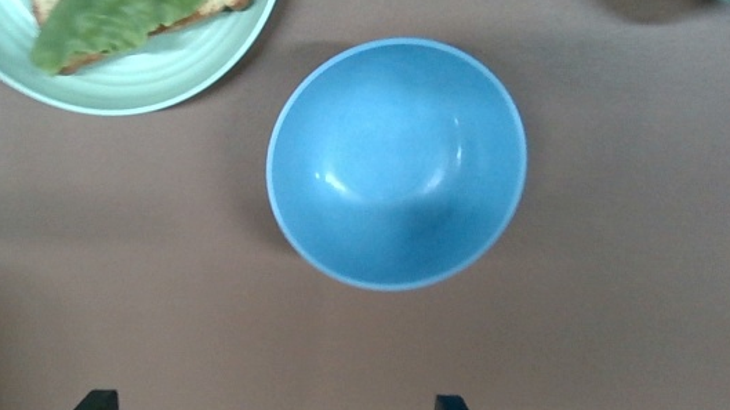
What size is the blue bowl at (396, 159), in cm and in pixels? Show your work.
Physical size ≈ 13.3 cm
Edge pixels: (267, 164), (525, 164)
Size in the image = 525 - 267 = 258 px
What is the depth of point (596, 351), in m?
0.379
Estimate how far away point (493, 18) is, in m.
0.304
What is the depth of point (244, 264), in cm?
36.0
